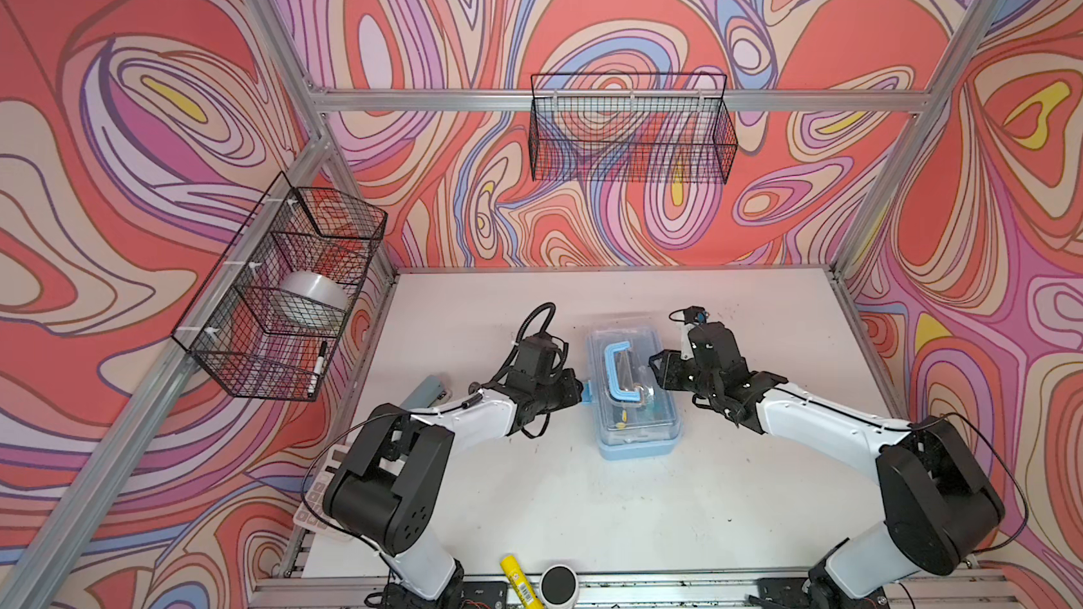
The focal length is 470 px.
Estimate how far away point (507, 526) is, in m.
0.85
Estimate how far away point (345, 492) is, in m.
0.47
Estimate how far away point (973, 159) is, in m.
0.84
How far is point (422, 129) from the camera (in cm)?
98.7
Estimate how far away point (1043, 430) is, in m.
0.70
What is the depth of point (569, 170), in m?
1.07
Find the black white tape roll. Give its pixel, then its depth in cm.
(559, 587), 72.1 cm
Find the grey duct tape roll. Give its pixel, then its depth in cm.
(320, 287), 75.1 cm
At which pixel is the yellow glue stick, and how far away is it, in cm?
(510, 563), 77.2 cm
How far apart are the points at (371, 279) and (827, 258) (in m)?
1.20
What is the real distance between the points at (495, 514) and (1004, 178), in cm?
103.5
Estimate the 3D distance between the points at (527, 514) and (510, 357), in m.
0.31
